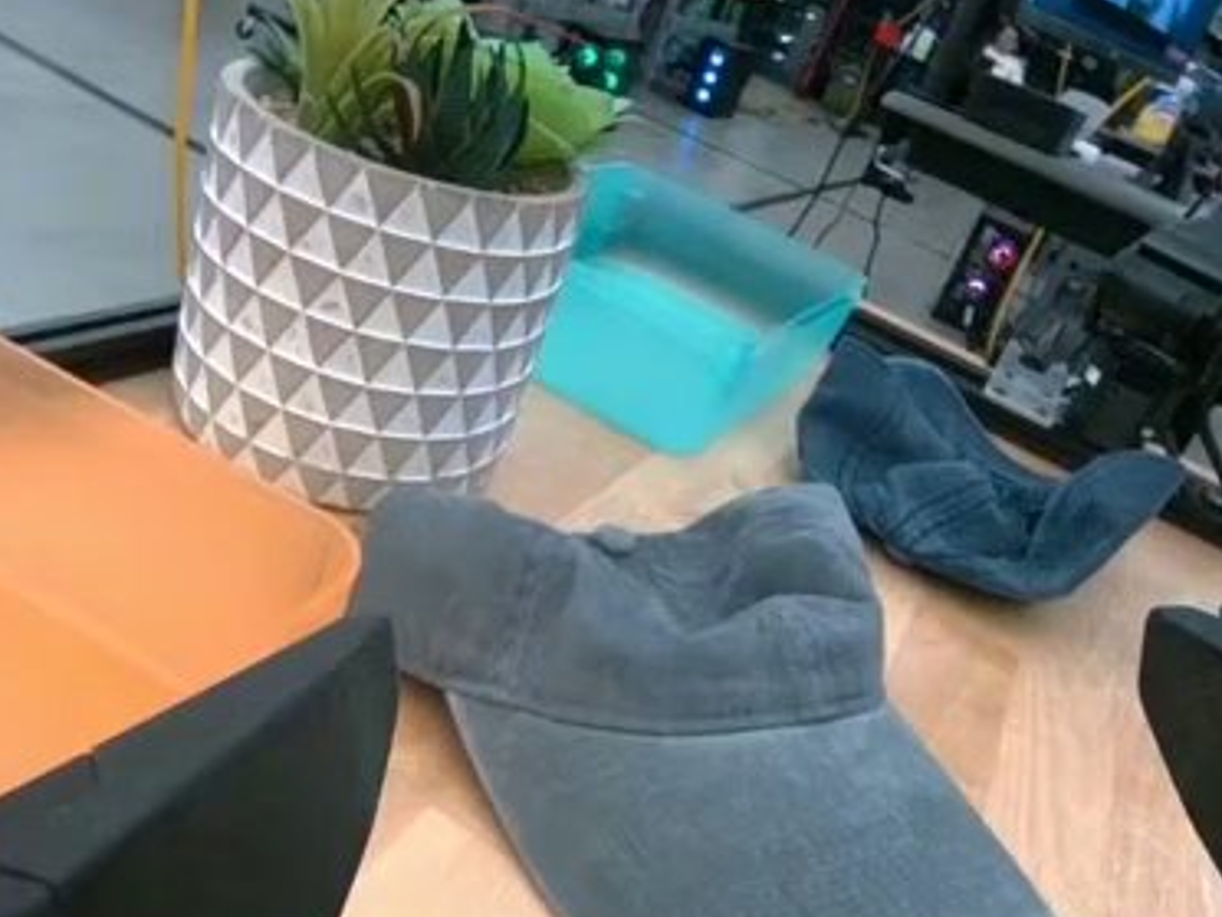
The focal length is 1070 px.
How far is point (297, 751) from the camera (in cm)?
8.4
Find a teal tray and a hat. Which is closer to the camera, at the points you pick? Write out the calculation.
Teal tray: pixel (668, 359), depth ≈ 49.9 cm
Hat: pixel (776, 875), depth ≈ 26.0 cm
Comparison: 26.0 < 49.9
Closer: hat
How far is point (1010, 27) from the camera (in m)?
1.09
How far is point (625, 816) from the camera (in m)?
0.27
